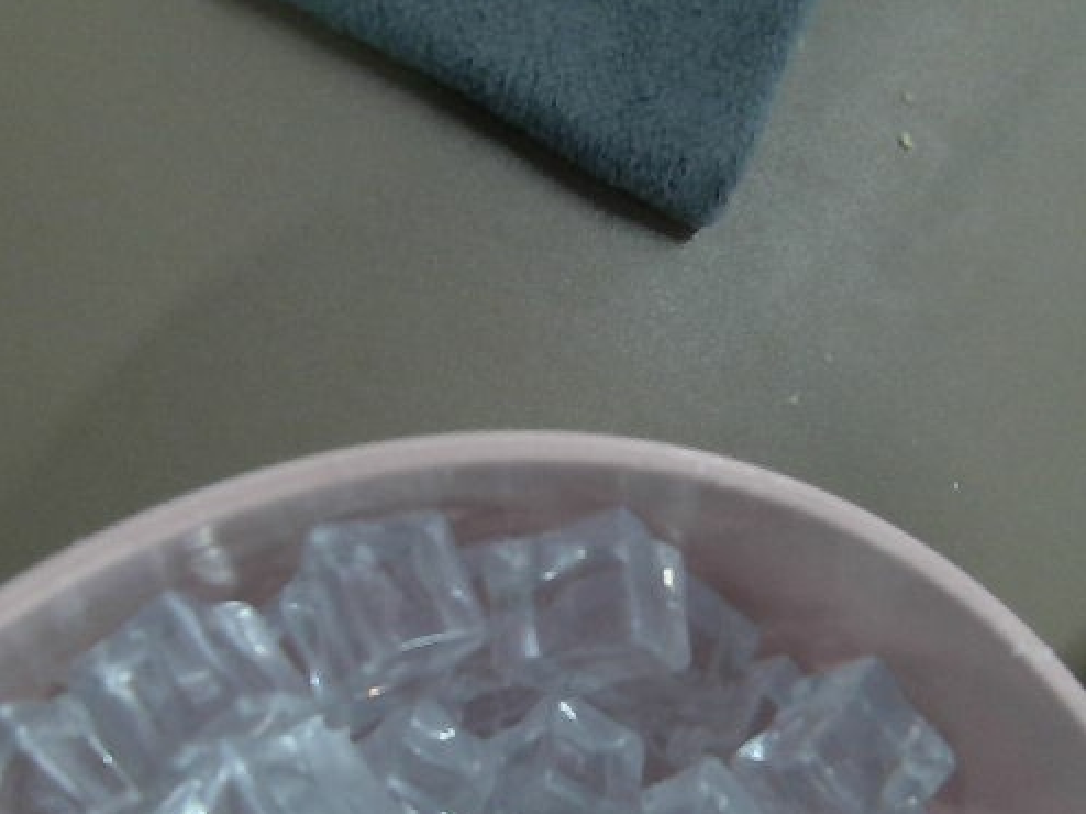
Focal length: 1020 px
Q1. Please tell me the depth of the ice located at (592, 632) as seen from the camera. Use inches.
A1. 6.8 inches

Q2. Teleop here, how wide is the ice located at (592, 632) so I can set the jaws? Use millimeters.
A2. 35 millimeters

